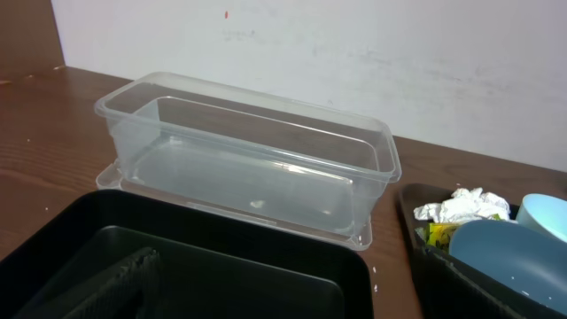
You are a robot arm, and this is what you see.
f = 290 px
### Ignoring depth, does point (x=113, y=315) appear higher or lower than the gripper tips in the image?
Point (x=113, y=315) is lower in the image.

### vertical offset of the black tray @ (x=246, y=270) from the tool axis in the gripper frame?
Relative to where the jaws point in the wrist view, the black tray @ (x=246, y=270) is 5.7 inches down.

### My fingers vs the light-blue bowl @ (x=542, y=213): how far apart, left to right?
With respect to the gripper tips, the lateral displacement of the light-blue bowl @ (x=542, y=213) is 13.3 inches right.

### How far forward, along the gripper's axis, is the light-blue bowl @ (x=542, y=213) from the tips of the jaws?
Along the gripper's pointing direction, the light-blue bowl @ (x=542, y=213) lies ahead of the fingertips by 9.2 inches.

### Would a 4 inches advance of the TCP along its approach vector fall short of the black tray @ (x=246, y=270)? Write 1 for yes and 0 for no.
1

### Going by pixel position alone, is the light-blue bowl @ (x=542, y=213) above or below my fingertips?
The light-blue bowl @ (x=542, y=213) appears above the fingertips in the photo.

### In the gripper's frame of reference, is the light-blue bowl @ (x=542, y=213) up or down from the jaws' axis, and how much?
The up/down move of the end effector in its own frame that lines it up with the light-blue bowl @ (x=542, y=213) is 6.1 inches down.

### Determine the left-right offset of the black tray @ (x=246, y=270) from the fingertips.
Compared with the fingertips, the black tray @ (x=246, y=270) sits off to the side by 1.4 inches left.

